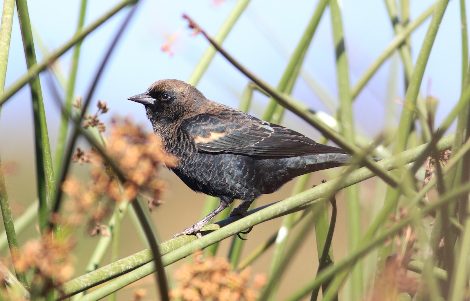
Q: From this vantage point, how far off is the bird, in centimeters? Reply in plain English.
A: Roughly 54.2 cm.
